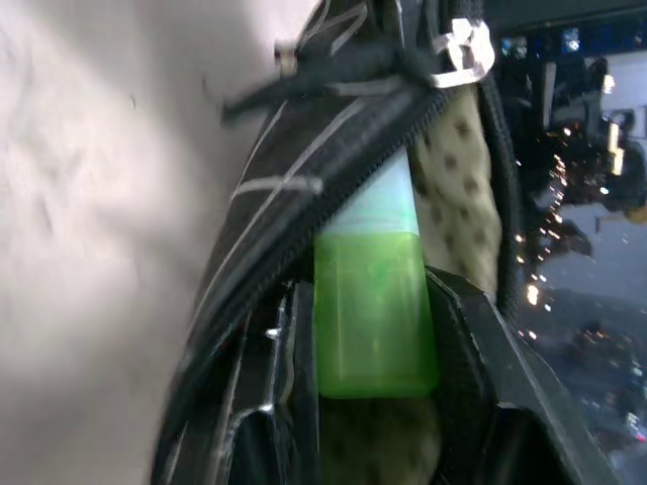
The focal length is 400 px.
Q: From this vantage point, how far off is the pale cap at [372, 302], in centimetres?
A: It's 8.2 centimeters away.
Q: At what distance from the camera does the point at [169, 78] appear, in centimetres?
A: The point at [169, 78] sits about 15.9 centimeters away.
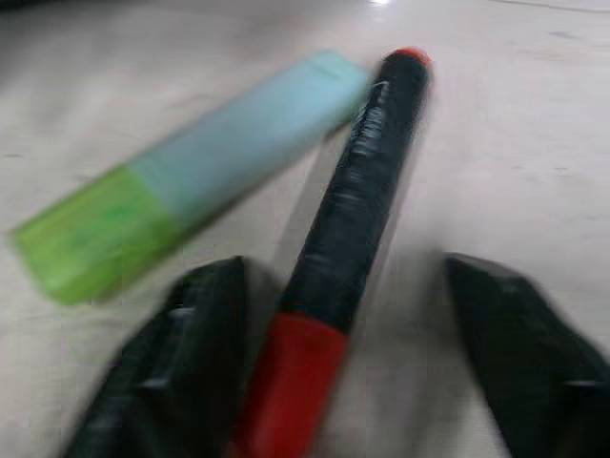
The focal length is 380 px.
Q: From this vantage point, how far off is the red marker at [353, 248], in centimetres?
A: It's 9.3 centimeters away.
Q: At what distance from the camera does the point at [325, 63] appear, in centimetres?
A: The point at [325, 63] sits about 12.7 centimeters away.
